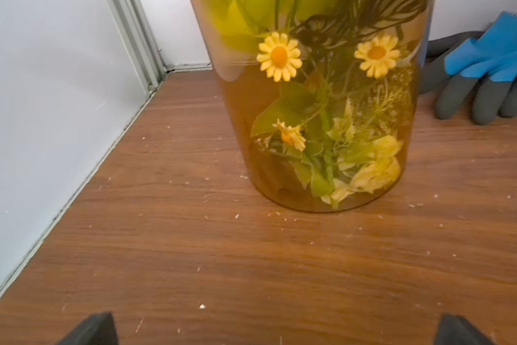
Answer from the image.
Question: Determine whether the amber vase located at (315, 37) or the blue glove located at (510, 58) is closer to the gripper's fingertip.
Answer: The amber vase.

